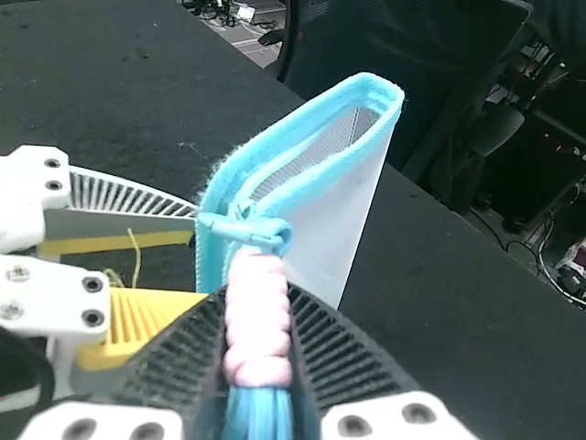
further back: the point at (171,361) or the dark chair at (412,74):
dark chair at (412,74)
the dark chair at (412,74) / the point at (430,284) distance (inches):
16.4
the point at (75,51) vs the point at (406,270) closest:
point at (406,270)
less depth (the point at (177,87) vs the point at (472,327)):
point at (472,327)
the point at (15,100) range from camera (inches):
15.6
